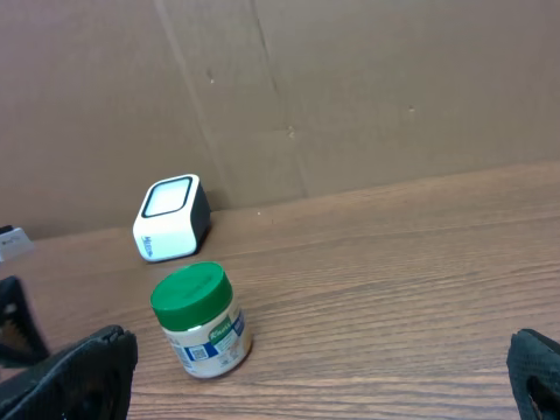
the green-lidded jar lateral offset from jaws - left 0.108 m
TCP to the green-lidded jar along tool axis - 0.170 m
